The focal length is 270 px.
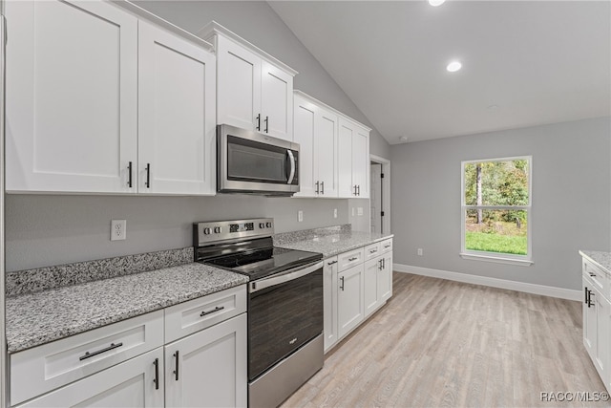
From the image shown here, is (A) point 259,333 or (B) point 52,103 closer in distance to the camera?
(B) point 52,103

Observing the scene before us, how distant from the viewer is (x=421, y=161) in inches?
194

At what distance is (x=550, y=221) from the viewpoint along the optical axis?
3.85 m

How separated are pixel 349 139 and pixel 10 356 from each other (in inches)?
123

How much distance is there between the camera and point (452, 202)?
4613 millimetres

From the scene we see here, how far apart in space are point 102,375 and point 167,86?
4.65 feet

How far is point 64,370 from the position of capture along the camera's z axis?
0.98m

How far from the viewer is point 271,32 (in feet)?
9.14

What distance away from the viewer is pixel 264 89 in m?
2.09

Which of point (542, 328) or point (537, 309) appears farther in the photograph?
point (537, 309)

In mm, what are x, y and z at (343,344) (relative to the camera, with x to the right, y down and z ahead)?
(361, 1344, 2611)

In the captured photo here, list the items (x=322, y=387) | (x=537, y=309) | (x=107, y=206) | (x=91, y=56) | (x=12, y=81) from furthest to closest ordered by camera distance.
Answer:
(x=537, y=309)
(x=322, y=387)
(x=107, y=206)
(x=91, y=56)
(x=12, y=81)

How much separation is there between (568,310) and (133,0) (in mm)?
5348

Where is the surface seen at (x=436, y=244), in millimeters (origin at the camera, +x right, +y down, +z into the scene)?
(2311, 706, 4801)

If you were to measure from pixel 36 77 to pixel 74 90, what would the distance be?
124 mm

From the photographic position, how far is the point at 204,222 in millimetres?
2062

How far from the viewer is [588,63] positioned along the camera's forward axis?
9.00ft

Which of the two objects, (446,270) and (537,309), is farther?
(446,270)

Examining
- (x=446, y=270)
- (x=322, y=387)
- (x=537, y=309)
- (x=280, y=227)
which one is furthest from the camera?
(x=446, y=270)

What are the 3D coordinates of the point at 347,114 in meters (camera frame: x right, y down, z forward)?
(0.60, -1.29, 3.92)

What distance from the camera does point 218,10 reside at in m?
2.24

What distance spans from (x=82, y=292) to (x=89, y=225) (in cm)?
40

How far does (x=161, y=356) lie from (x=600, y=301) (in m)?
2.80
